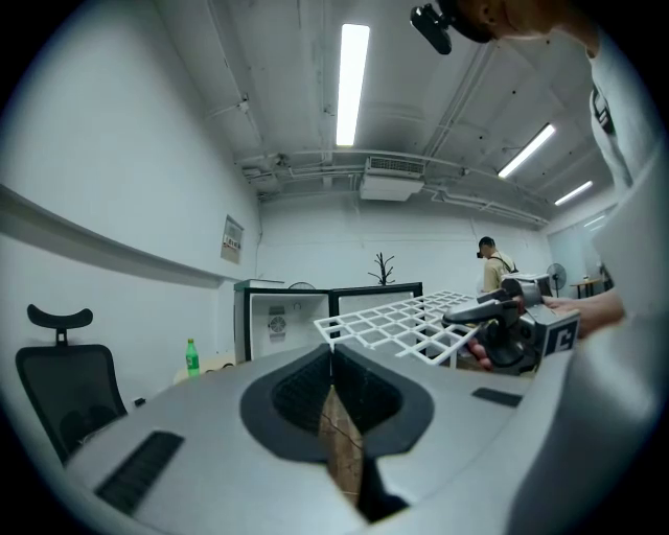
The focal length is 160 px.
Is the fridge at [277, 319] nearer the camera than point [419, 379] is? no
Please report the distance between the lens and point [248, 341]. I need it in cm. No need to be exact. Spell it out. fifty centimetres
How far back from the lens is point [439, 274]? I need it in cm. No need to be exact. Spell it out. two hundred forty-three centimetres
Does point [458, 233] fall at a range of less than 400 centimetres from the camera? yes
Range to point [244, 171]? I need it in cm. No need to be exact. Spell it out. two hundred two centimetres
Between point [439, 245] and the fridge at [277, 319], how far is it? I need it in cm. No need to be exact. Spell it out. two hundred ninety-two centimetres
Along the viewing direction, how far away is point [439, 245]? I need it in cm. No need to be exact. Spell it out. two hundred fifty-four centimetres
